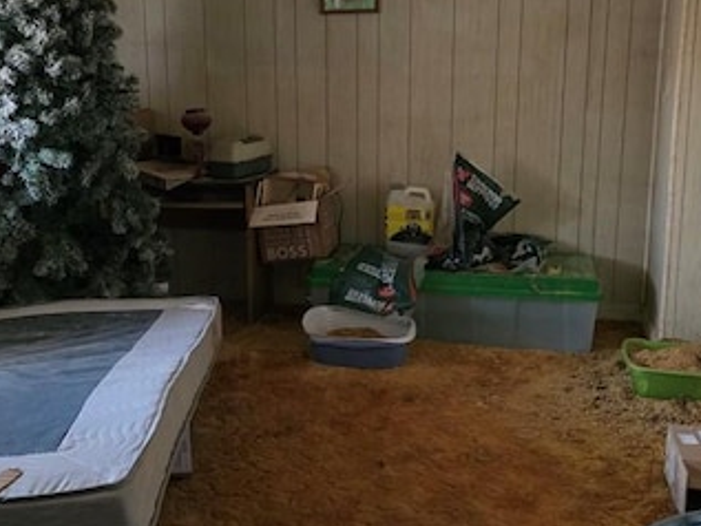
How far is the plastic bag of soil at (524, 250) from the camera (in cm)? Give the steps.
Endpoints: (488, 248), (548, 254)
Real span ≈ 27.5 cm
Apparent span = √((548 - 488)² + (254 - 248)²) = 60 px
Focal length ≈ 880 px
Distance = focal length × real span / apparent span = 880 × 27.5 / 60 = 403.3 cm
